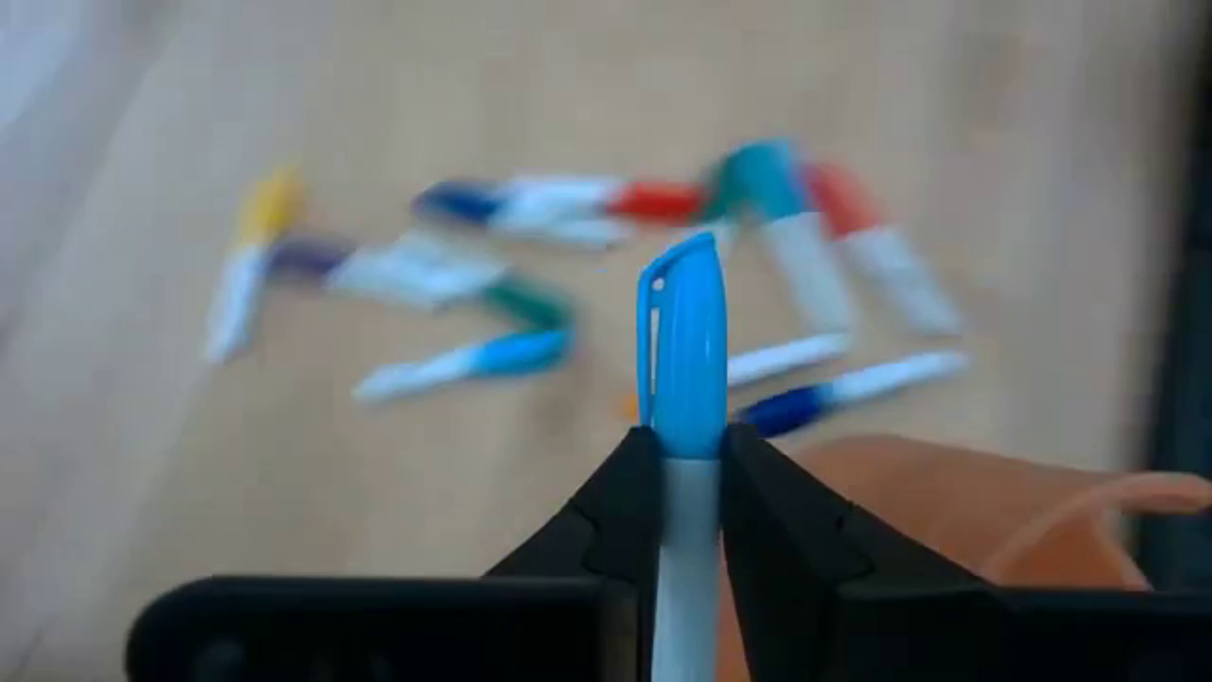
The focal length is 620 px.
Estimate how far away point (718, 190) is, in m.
0.278
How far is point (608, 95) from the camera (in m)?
0.295
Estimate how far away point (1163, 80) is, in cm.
28.2
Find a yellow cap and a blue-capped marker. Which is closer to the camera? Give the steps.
Yellow cap: at (275, 199), depth ≈ 29.2 cm
Blue-capped marker: at (519, 353), depth ≈ 25.7 cm
Comparison: 25.7 < 29.2
Answer: blue-capped marker
